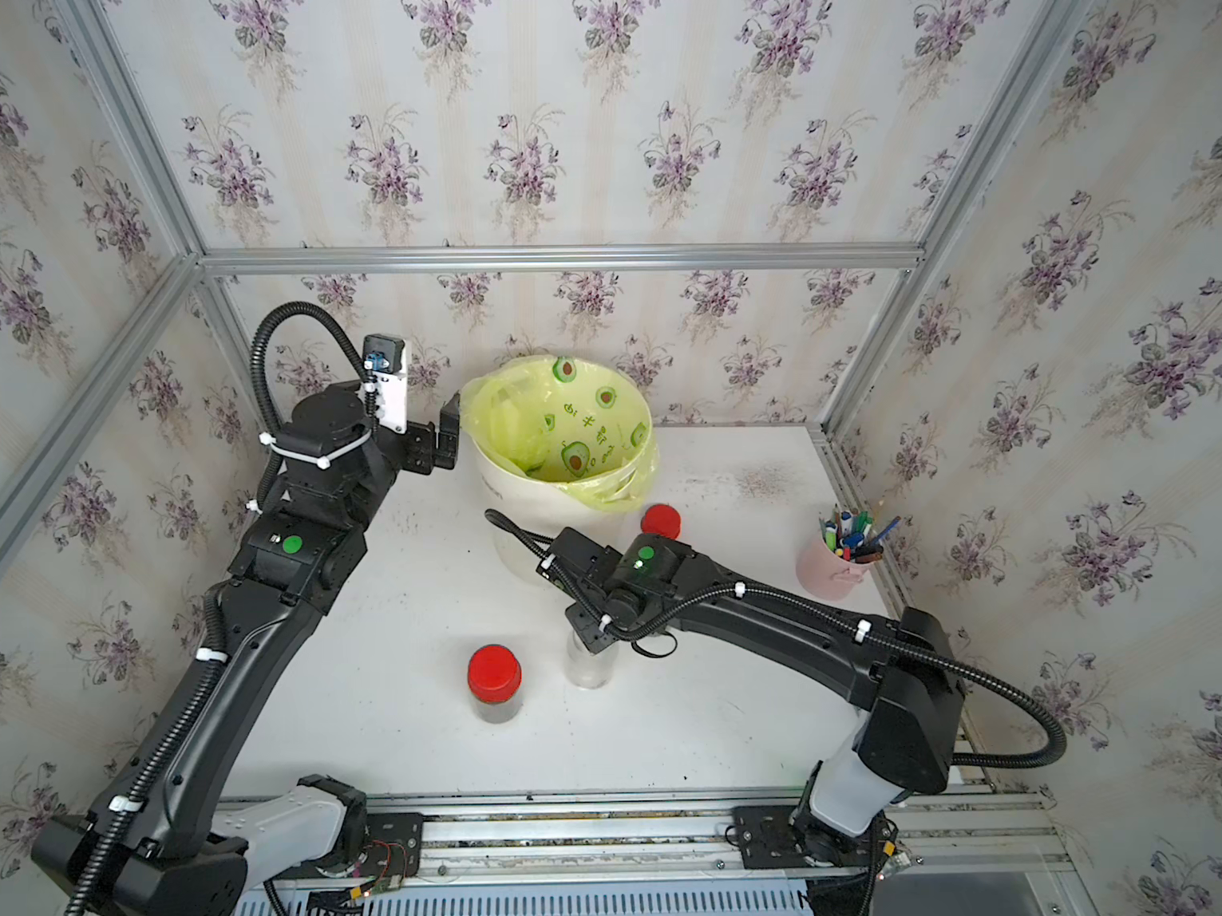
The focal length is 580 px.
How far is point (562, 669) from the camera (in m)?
0.90
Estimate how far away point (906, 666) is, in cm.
50.2
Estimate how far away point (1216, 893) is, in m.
0.59
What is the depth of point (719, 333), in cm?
111.9
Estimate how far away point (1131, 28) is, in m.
0.67
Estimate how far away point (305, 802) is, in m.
0.60
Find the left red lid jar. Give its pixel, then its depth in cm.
(495, 673), 77.2 cm
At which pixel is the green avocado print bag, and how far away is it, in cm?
(585, 428), 95.7 cm
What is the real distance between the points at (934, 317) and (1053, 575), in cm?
45.6
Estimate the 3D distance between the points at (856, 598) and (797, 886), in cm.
45.5
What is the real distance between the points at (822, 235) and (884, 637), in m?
0.77
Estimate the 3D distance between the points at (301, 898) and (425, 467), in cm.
56.0
